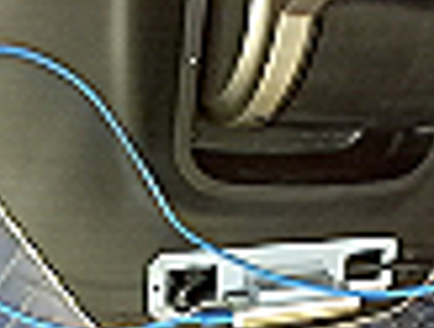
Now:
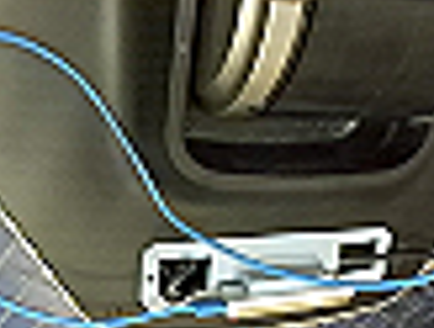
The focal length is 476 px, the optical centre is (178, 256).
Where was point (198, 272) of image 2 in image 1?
[208, 282]
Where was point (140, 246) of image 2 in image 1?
[149, 256]
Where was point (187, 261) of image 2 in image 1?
[193, 272]
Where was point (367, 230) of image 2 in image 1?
[372, 240]
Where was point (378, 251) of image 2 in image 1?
[383, 261]
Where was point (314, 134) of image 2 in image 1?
[319, 145]
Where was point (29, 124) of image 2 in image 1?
[38, 136]
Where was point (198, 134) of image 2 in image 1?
[205, 145]
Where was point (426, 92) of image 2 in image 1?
[431, 103]
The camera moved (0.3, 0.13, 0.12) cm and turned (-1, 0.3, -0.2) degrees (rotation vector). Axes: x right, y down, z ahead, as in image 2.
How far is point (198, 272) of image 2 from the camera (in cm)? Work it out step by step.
Same point in image 1: (208, 282)
Lens distortion: small
With the camera's turn undone = (208, 282) rotated by (1, -0.3, 0.2) degrees = (205, 274)
Shift in x = 205 − 198 = 7 px, too small to triangulate
Depth by eye ≈ 35.3 cm
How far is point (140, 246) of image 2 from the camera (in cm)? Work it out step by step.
Same point in image 1: (149, 256)
Lens distortion: small
With the camera's turn undone = (149, 256) rotated by (1, -0.3, 0.2) degrees = (147, 248)
Shift in x = 147 − 140 = 7 px, too small to triangulate
Depth by eye ≈ 33.2 cm
